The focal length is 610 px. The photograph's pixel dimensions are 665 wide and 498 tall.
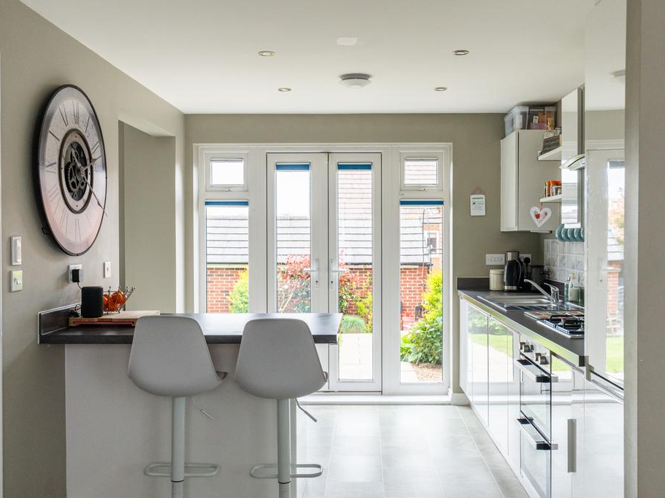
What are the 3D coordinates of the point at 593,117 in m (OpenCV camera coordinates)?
(0.97, -0.49, 2.22)

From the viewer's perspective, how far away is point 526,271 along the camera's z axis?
4942 mm

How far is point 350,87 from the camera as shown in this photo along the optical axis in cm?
397

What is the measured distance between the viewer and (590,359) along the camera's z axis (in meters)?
2.24

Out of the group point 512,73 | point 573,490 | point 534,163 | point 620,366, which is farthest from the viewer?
point 534,163

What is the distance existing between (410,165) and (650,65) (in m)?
3.54

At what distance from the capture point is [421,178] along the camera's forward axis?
5225 mm

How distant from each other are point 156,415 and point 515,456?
1.95 m

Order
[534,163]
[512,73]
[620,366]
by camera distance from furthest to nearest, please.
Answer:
[534,163] > [512,73] > [620,366]

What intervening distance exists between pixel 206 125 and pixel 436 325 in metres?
2.61

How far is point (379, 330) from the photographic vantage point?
5269 mm

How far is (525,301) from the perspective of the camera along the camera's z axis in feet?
14.1

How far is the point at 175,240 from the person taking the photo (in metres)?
4.84

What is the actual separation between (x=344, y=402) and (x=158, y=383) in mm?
2776

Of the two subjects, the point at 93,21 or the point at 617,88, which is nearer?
the point at 617,88

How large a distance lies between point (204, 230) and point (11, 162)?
264cm

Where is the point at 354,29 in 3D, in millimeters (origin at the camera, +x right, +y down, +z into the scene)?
(109, -1089, 3006)

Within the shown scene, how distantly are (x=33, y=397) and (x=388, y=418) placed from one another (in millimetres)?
2725

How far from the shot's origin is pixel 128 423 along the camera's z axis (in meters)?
2.98

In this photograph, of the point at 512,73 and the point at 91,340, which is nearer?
the point at 91,340

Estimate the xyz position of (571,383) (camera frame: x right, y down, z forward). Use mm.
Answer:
(978, 553, 2463)

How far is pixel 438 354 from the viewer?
5291 mm
